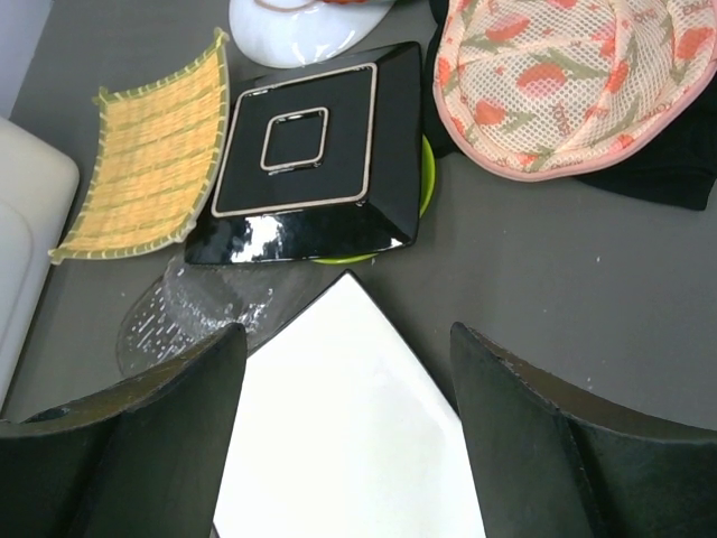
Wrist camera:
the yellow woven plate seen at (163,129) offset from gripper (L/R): left by 0.21 meters
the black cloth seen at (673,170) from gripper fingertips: 0.27 meters
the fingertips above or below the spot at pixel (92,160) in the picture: below
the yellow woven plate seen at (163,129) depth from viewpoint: 0.47 meters
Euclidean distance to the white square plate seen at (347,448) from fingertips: 0.21 meters
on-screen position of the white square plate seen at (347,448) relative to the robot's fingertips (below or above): below
